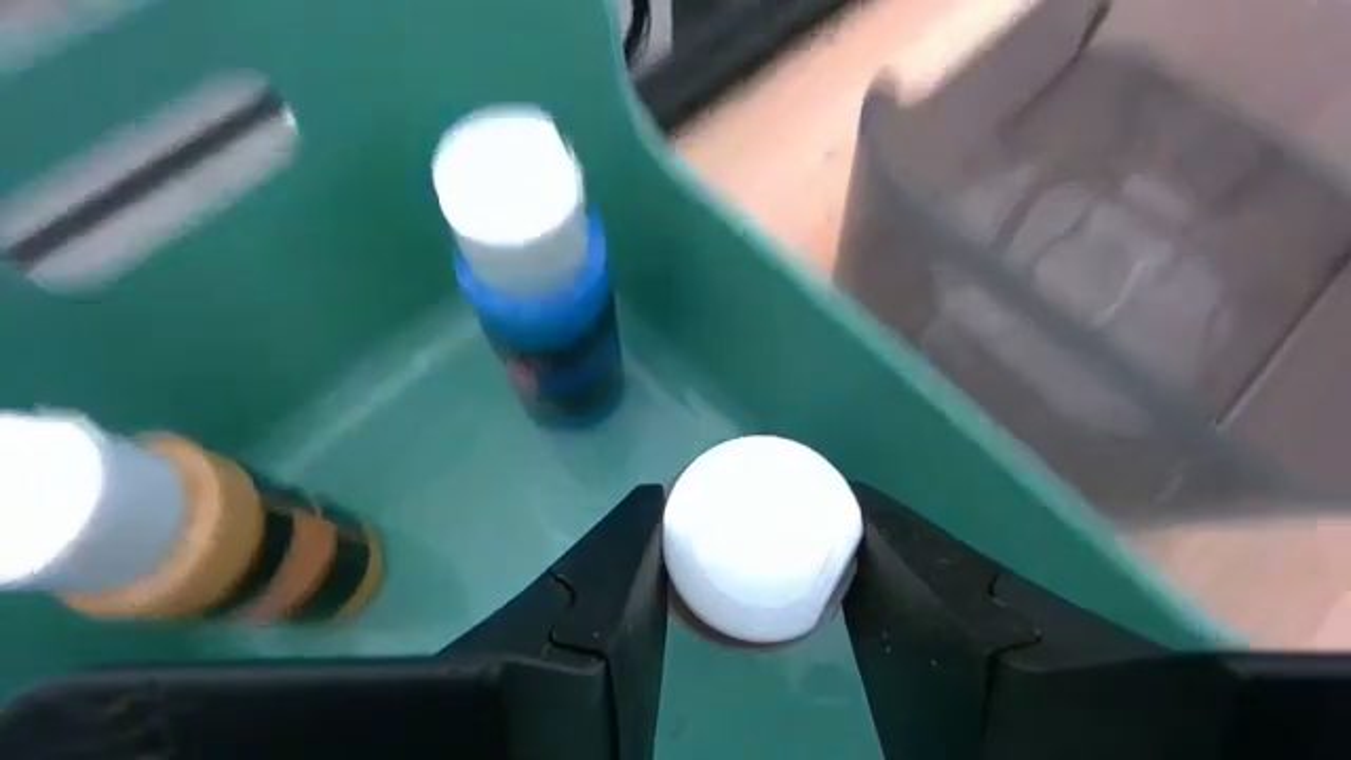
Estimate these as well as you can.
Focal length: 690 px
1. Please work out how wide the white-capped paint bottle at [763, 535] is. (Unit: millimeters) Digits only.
26
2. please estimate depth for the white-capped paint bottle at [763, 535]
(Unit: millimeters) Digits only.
87
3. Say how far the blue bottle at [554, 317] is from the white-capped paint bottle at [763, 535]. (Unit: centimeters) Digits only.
7.9
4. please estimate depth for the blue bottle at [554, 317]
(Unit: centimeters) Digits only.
14.8
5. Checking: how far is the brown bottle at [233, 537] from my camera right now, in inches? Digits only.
5.2
